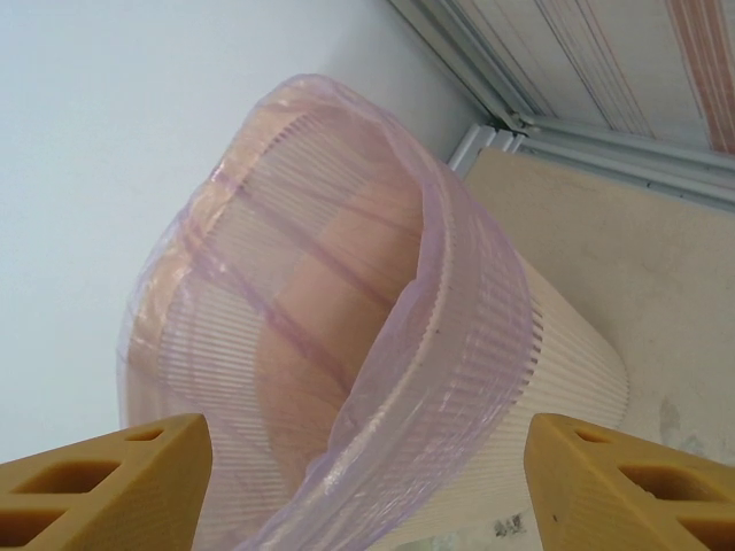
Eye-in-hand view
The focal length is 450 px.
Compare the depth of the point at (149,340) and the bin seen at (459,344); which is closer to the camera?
the bin seen at (459,344)

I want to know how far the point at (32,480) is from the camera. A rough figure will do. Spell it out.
seven centimetres

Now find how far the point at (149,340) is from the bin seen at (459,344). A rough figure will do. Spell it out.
twenty-six centimetres

